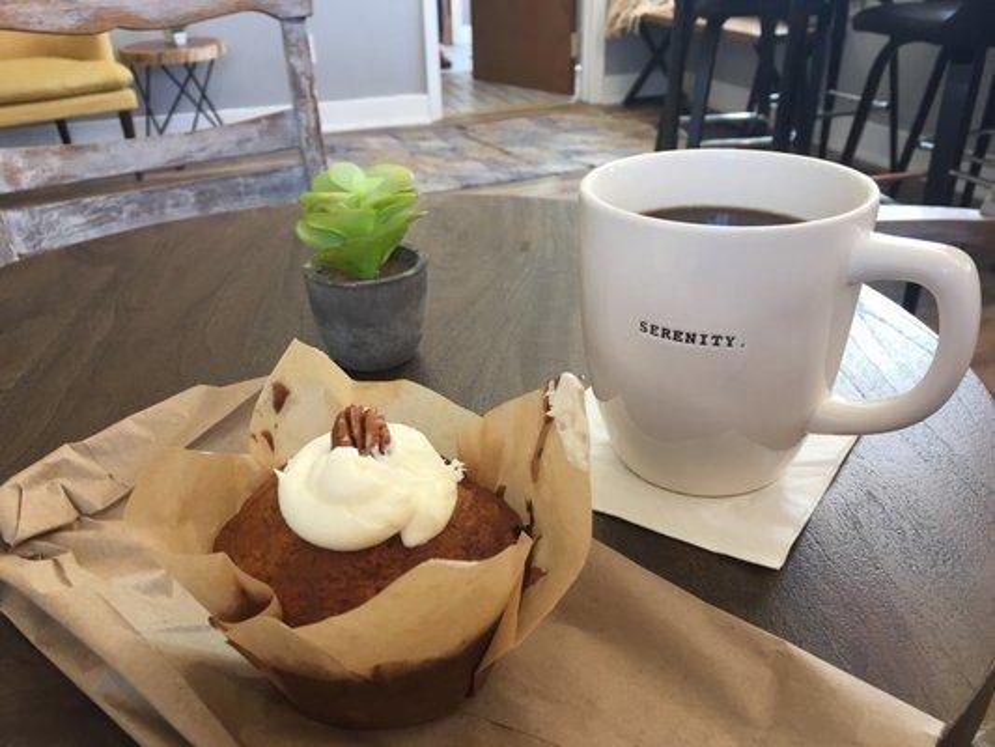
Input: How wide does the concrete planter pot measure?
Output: about 5.3 cm
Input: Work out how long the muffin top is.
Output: about 8.1 cm
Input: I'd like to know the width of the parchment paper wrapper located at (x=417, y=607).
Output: about 12.7 cm
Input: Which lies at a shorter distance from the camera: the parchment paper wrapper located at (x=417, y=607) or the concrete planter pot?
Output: the parchment paper wrapper
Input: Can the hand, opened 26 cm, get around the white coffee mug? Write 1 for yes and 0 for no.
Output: 1
